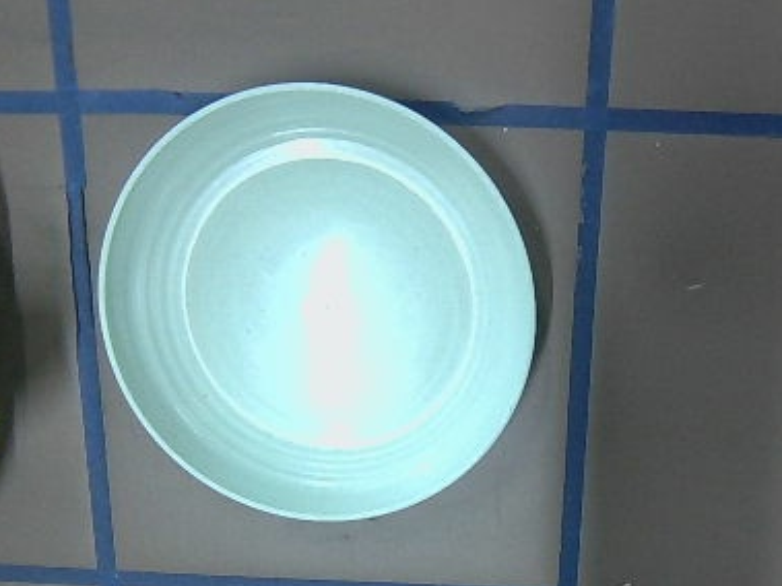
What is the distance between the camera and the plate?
44.8 cm
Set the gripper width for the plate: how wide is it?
19.4 cm
